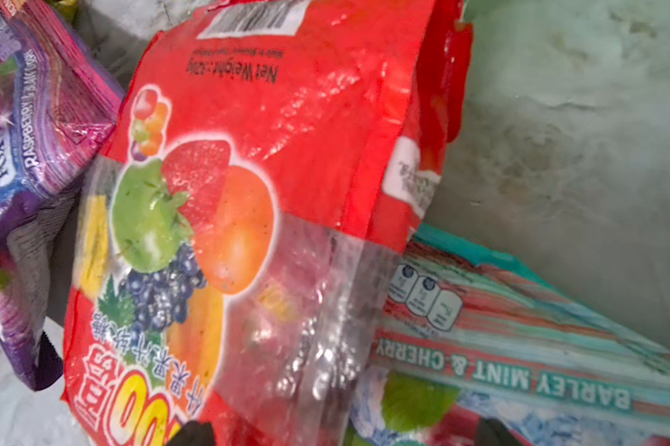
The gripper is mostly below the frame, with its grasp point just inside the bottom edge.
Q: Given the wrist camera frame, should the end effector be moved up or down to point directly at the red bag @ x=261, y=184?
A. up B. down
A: A
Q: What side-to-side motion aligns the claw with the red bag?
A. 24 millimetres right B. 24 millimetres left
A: B
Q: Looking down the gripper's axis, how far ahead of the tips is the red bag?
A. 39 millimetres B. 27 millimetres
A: A
